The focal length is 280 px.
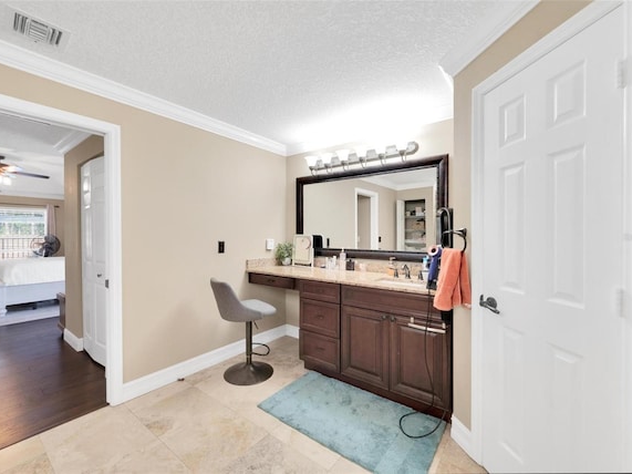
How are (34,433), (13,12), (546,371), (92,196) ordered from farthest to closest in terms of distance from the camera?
(92,196) > (34,433) > (13,12) > (546,371)

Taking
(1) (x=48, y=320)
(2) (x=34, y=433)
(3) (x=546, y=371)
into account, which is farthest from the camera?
(1) (x=48, y=320)

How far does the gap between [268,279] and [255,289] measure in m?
0.38

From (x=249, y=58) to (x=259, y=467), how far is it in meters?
2.38

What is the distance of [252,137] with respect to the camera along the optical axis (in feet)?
10.3

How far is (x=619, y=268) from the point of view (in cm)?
77

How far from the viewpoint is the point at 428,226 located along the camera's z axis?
262cm

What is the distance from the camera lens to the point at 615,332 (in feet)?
2.58

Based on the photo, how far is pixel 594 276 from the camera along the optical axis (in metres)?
0.83

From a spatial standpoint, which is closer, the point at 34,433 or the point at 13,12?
the point at 13,12

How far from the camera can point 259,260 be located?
3299mm

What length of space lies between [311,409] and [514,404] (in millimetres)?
1362

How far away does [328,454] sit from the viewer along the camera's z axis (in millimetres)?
1643

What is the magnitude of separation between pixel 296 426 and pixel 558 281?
5.58 ft

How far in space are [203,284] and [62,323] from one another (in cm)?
242

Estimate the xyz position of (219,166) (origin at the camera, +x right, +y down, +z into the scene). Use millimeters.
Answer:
(-984, -713, 2860)

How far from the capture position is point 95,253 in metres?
2.79

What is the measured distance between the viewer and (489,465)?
1390mm

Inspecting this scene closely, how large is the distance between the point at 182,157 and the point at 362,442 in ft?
8.51

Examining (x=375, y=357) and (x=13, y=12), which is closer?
(x=13, y=12)

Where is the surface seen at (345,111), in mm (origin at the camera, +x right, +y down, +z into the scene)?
(260, -1122, 2551)

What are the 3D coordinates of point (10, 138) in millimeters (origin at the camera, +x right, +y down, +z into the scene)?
(-3468, -1110, 3129)

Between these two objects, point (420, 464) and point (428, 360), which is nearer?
point (420, 464)
